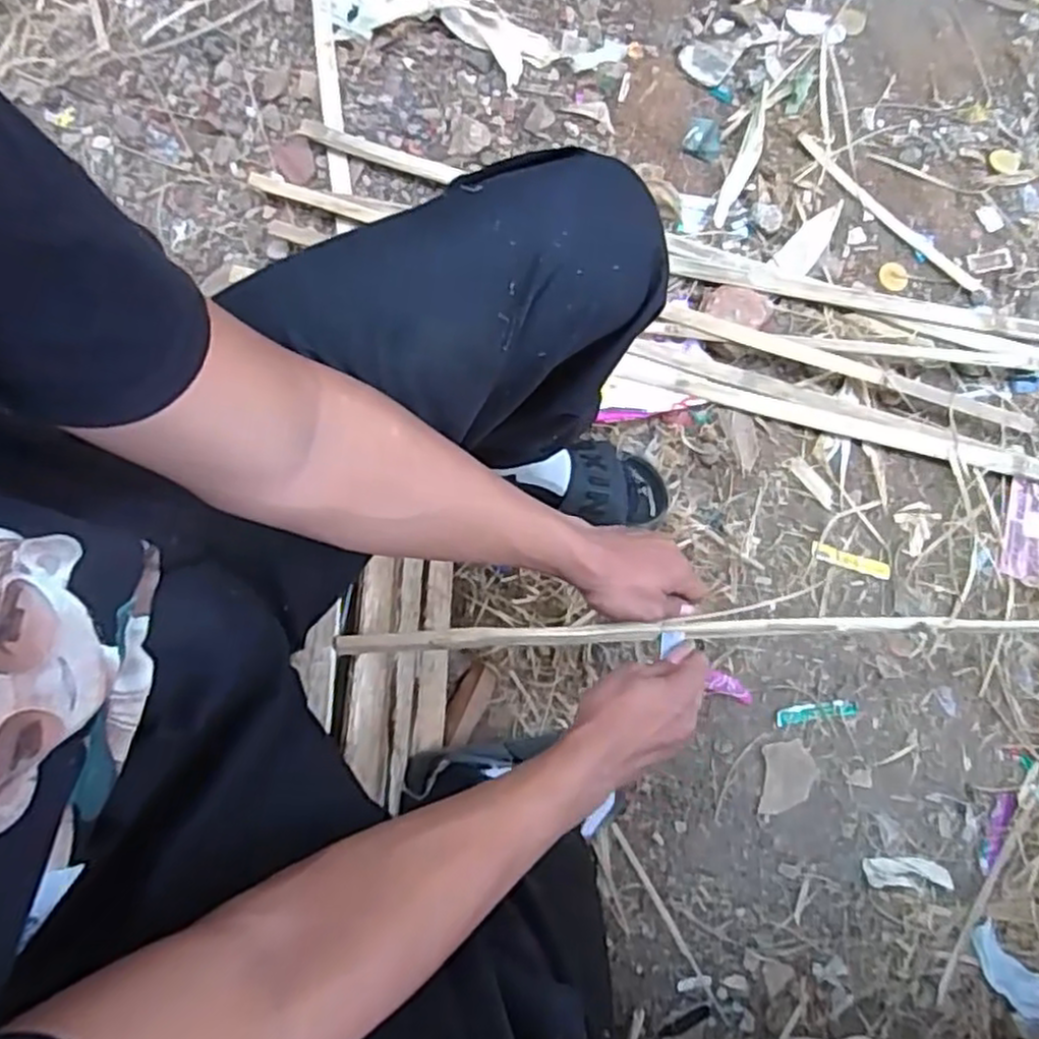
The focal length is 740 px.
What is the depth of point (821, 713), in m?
0.82
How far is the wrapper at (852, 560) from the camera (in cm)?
86.5
